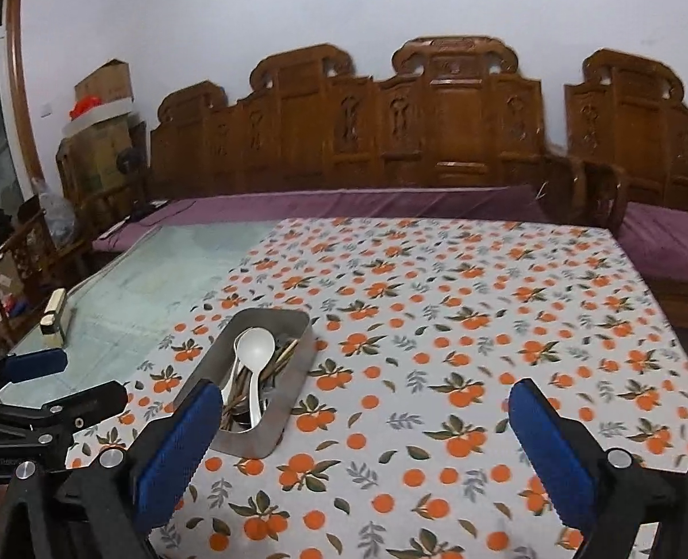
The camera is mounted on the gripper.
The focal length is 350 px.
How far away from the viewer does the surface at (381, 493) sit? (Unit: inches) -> The depth is 11.8 in.
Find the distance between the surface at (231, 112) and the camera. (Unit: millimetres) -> Looks like 1624 mm.
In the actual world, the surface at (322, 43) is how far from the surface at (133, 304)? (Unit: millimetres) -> Close to 1350 mm.
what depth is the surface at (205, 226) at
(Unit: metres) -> It's about 1.038 m away.
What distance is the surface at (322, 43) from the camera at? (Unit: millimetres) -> It's roughly 1350 mm from the lens.
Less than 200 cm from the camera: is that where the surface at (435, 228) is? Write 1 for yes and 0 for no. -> 1
